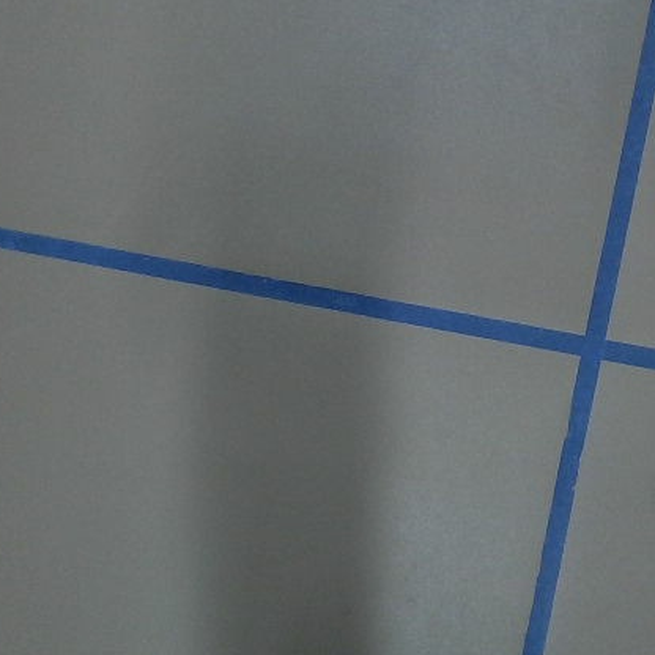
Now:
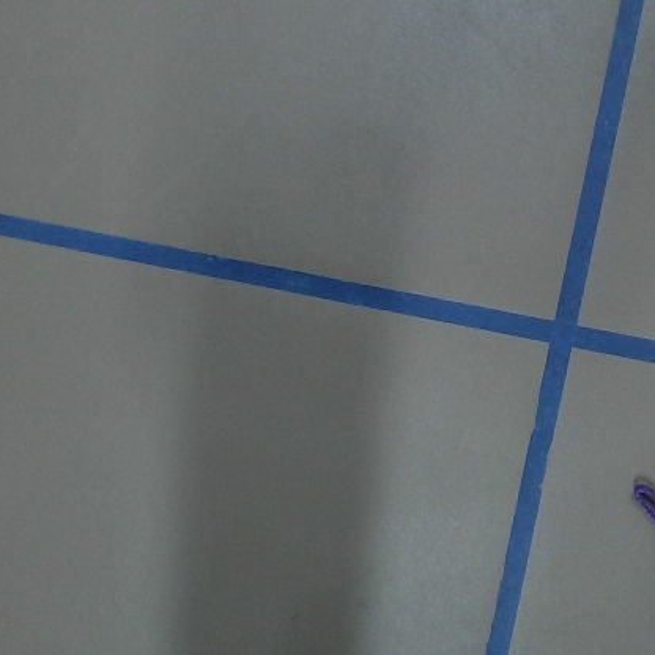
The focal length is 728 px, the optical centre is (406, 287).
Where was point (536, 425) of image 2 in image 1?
[568, 432]
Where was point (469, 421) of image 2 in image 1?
[507, 429]
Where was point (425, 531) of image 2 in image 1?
[467, 531]
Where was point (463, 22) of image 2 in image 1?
[498, 61]
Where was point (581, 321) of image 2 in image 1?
[610, 336]
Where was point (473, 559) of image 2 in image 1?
[511, 556]
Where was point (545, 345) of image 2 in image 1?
[576, 358]
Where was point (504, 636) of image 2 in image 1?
[541, 627]
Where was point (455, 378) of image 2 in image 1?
[494, 390]
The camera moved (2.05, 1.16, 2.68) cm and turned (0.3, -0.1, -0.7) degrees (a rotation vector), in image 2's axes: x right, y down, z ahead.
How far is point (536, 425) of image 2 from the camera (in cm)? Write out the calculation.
In image 1: (568, 432)
Lens distortion: small
Corrected for the turn = (568, 432) rotated by (-0.3, 0.1, 0.7) degrees = (568, 438)
Parallax in x = 568 − 536 = 32 px
Pixels from centre = 568 − 406 = 162 px
Depth = (focal length × move right − pixels from centre × move ahead) ÷ parallax = (728 × 2.05 − 162 × 2.68) ÷ 32 = (1492.4 − 434.16) ÷ 32 = 1058.24 ÷ 32 = 33.1 cm
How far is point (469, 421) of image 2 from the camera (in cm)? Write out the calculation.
In image 1: (507, 429)
Lens distortion: small
Corrected for the turn = (507, 429) rotated by (-0.3, 0.1, 0.7) degrees = (507, 434)
Parallax in x = 507 − 469 = 38 px
Pixels from centre = 507 − 406 = 101 px
Depth = (focal length × move right − pixels from centre × move ahead) ÷ parallax = (728 × 2.05 − 101 × 2.68) ÷ 38 = (1492.4 − 270.68) ÷ 38 = 1221.72 ÷ 38 = 32.2 cm
